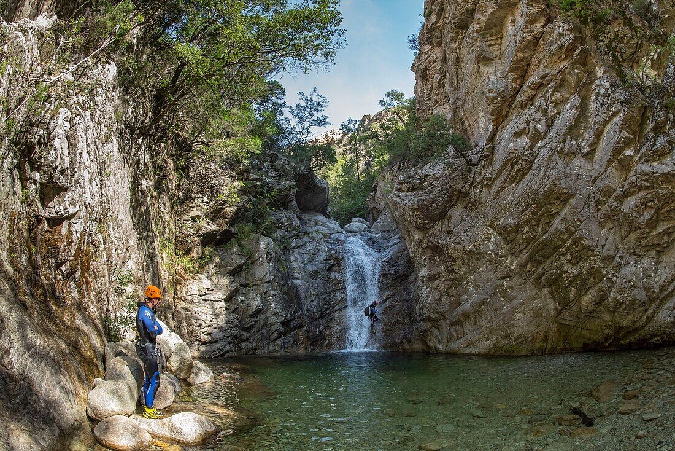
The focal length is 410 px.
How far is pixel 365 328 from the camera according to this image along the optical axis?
76.7ft

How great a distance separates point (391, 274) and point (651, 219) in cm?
1449

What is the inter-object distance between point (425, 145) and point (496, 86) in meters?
4.43

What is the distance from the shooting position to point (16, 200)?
748 centimetres

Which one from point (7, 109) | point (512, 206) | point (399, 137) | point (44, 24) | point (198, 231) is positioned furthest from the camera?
point (399, 137)

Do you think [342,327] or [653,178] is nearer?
[653,178]

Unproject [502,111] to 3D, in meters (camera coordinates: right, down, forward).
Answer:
(7.71, -5.31, 18.92)

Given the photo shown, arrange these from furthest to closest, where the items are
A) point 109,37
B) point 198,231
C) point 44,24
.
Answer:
1. point 198,231
2. point 109,37
3. point 44,24

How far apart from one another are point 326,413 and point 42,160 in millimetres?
7926

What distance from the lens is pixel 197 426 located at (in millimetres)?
6938

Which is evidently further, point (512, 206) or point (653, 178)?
point (512, 206)

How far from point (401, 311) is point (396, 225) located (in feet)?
27.3

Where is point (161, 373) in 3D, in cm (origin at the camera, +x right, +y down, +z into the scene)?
(-402, 338, 929)

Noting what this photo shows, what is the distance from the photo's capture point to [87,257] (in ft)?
29.9

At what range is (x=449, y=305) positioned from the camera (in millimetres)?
19234

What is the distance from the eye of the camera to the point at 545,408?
788 centimetres

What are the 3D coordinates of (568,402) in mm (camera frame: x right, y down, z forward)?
(4534, 3474, 7965)

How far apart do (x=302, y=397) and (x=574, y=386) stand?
6387 millimetres

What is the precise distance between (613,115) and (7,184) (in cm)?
1720

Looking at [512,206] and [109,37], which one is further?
[512,206]

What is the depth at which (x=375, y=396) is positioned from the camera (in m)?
10.5

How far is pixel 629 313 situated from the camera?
516 inches

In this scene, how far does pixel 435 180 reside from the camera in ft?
67.1
